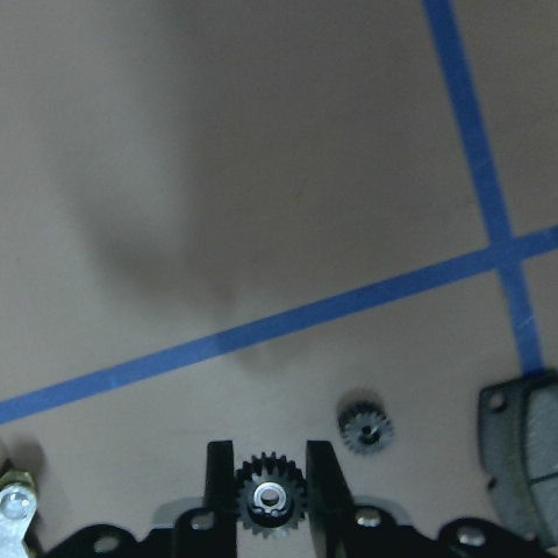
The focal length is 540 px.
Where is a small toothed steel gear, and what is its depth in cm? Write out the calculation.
Location: (272, 487)
Endpoints: (271, 453), (271, 536)
Apparent size = 536 − 453 = 83 px
Physical size ≈ 2.3 cm
Depth = focal length × physical size ÷ apparent size = 540 × 2.3 ÷ 83 = 15.0 cm
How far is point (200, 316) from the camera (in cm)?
22.1
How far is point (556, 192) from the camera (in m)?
0.212
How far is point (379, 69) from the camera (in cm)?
19.9
